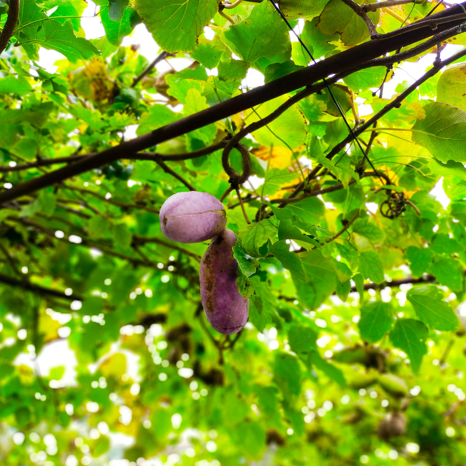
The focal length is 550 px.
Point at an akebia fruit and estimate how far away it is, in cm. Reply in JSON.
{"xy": [222, 286], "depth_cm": 48.1}
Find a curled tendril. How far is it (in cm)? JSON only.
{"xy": [245, 164], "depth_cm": 58.5}
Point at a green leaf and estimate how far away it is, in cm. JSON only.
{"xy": [449, 133], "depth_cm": 53.1}
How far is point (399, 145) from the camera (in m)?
0.64
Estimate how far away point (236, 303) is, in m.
0.48
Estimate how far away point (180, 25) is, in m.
0.53
